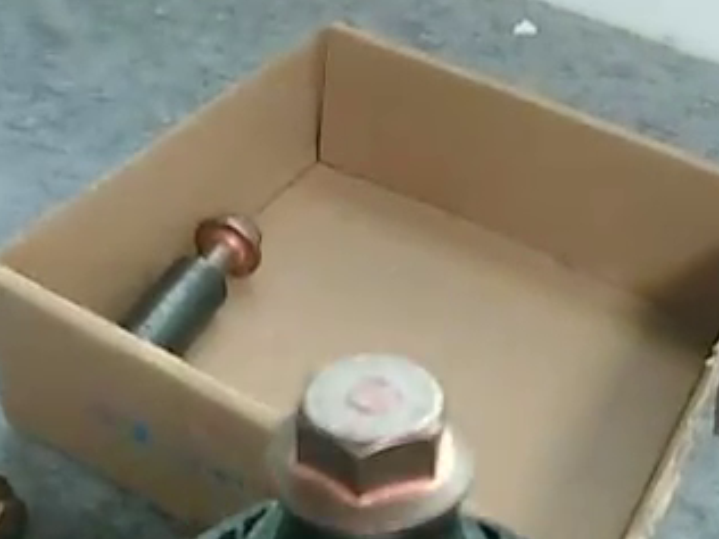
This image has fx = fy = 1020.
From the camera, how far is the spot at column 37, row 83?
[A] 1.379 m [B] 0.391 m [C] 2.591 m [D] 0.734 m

B

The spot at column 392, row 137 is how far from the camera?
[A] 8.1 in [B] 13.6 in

B

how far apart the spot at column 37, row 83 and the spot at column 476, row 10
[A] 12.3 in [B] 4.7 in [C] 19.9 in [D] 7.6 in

D

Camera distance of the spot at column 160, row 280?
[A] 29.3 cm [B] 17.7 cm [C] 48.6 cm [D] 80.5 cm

A

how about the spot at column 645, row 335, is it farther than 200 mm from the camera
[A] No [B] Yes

B

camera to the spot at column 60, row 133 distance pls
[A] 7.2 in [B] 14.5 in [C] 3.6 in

B

